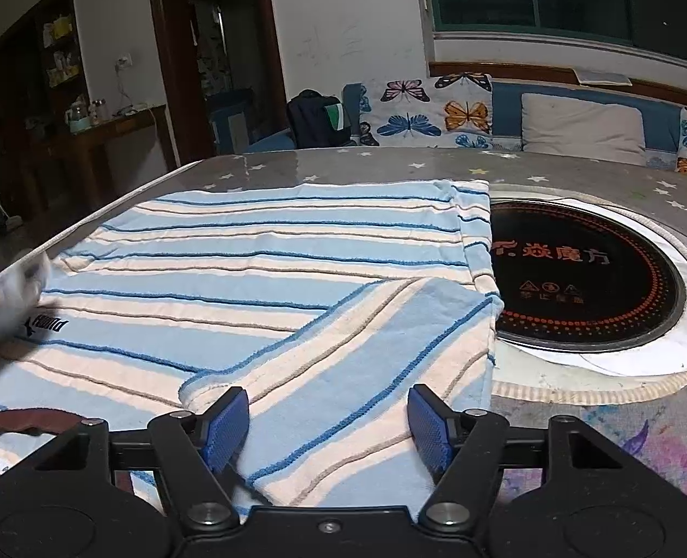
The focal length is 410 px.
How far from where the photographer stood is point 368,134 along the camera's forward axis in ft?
5.75

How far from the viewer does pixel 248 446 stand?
0.482ft

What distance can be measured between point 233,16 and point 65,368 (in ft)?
15.36

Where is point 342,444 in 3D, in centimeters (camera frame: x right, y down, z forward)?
(0.0, 6.2, 14.3)

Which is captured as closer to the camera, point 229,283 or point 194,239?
point 229,283

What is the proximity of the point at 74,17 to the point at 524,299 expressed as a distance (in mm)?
3670

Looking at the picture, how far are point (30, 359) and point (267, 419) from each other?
0.622 ft

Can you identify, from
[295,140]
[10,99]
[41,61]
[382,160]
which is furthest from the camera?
[10,99]

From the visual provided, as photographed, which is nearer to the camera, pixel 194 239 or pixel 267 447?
pixel 267 447

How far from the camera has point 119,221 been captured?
41.4cm

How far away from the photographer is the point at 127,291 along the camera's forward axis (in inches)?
11.05

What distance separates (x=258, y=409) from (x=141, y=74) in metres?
2.98

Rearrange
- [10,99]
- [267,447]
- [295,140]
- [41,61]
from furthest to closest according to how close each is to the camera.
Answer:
1. [10,99]
2. [41,61]
3. [295,140]
4. [267,447]

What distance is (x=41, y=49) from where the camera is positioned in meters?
2.52

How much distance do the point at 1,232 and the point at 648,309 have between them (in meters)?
5.25

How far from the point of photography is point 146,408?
0.570ft

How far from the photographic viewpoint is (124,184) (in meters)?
2.88

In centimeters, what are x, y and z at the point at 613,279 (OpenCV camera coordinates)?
(19.7, -0.2, 24.9)

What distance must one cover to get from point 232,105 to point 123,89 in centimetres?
114.2

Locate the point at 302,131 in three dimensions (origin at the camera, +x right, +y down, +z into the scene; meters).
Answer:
(-0.152, -0.558, 1.462)

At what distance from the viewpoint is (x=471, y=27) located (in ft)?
7.27

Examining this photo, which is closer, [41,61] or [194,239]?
[194,239]

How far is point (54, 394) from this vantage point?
0.602ft
